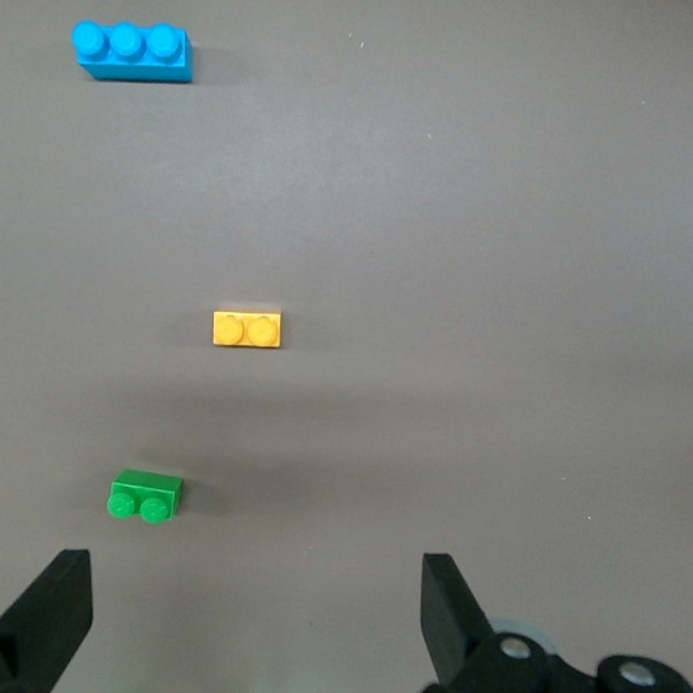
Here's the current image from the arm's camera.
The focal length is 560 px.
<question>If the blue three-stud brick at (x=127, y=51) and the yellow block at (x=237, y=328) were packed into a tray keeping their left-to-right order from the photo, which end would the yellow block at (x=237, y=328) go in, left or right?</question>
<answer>Right.</answer>
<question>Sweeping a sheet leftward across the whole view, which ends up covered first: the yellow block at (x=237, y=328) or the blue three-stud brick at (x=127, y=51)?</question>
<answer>The yellow block.</answer>
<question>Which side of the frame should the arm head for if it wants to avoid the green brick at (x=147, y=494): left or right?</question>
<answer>Right.</answer>
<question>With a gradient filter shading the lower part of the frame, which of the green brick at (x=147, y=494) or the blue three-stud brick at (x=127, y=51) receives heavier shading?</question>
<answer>The green brick.</answer>
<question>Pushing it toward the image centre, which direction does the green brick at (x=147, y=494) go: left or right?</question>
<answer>Right.</answer>
